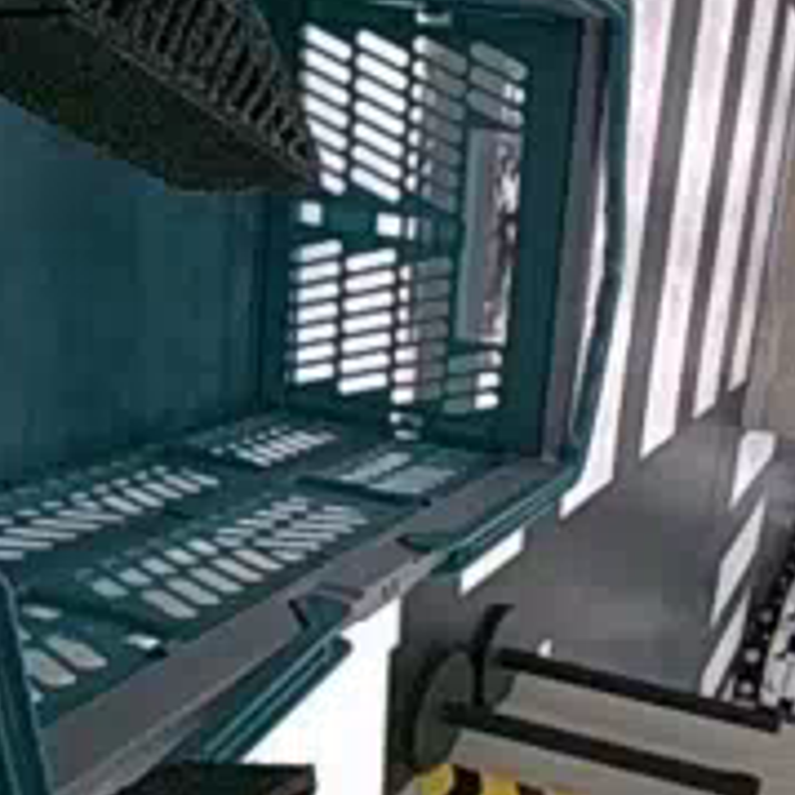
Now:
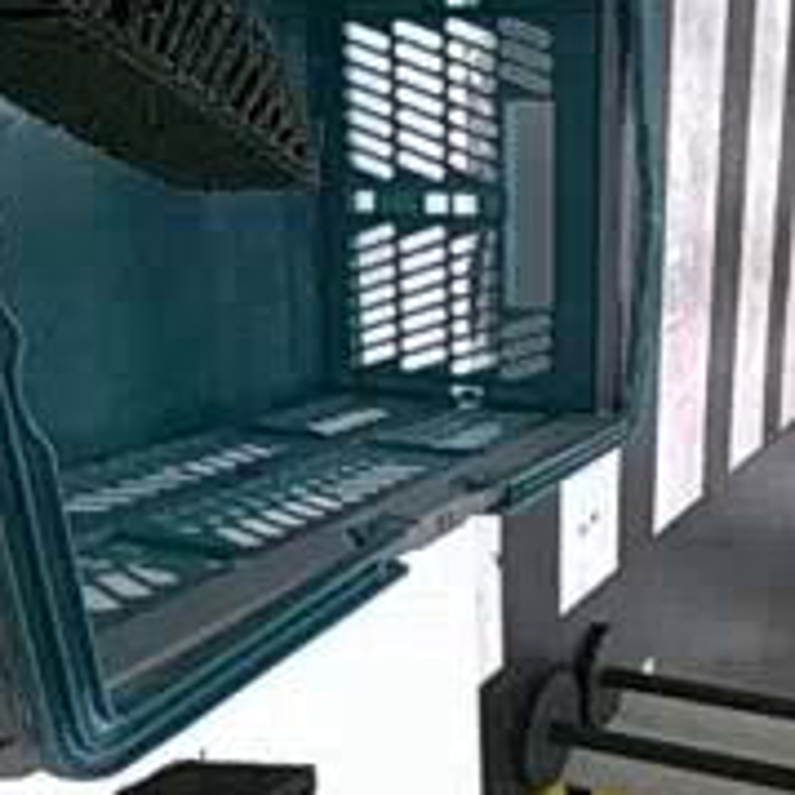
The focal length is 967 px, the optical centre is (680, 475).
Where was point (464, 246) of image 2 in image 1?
[414, 272]
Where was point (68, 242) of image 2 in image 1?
out of view
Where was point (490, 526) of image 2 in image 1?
hidden
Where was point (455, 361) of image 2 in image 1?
[396, 389]
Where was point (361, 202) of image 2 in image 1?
[308, 214]
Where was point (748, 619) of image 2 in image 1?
[645, 603]
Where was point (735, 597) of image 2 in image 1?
[636, 582]
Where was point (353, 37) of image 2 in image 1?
[311, 42]
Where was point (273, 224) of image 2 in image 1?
[211, 231]
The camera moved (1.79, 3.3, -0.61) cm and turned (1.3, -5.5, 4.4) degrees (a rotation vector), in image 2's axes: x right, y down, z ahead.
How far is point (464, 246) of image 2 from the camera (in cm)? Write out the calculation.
Match in image 1: (414, 272)
Lens distortion: small
With the camera's turn undone = (414, 272) rotated by (-1.3, 5.5, -4.4) degrees = (499, 316)
Disparity in y = 316 - 246 = 70 px
Pixels from centre = 316 - 475 = -159 px
Depth = (focal length * move down - pixels from centre * move ahead) / disparity = (967 * 3.3 - (-159) * (-0.61)) / 70 = (3191.1 - 96.99) / 70 = 3094.11 / 70 = 44.2 cm
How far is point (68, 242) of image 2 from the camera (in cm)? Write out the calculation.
Match in image 1: out of view, so can't triangulate
Estimated depth ~ 33.3 cm
